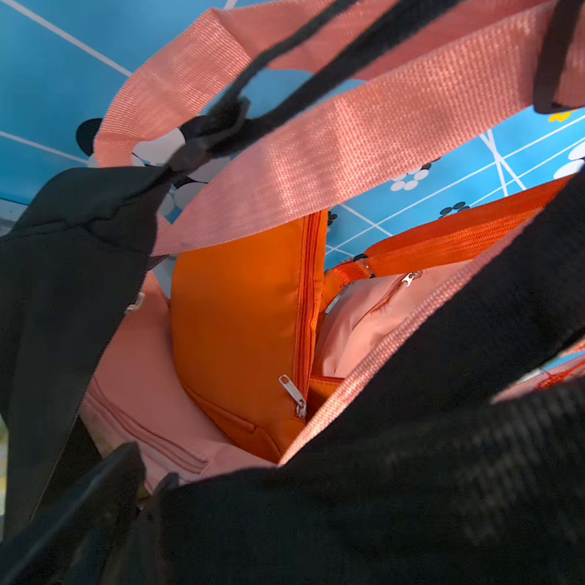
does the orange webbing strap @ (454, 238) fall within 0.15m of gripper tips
No
